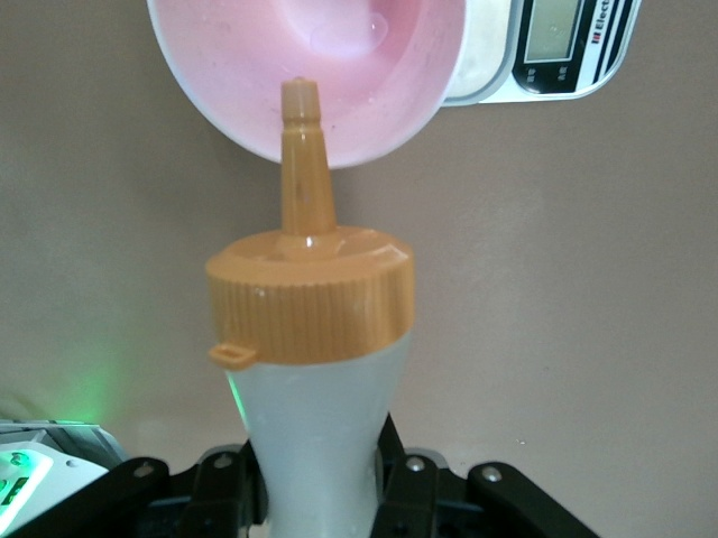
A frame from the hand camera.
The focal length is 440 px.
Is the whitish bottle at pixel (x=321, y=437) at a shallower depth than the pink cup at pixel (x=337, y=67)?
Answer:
Yes.
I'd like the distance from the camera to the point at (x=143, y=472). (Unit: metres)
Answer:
Its depth is about 0.107m.
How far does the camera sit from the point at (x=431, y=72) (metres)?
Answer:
Roughly 0.123m from the viewpoint.
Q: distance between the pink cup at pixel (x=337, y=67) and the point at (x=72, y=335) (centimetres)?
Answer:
Looks like 32.8cm.
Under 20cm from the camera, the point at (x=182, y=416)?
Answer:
No.
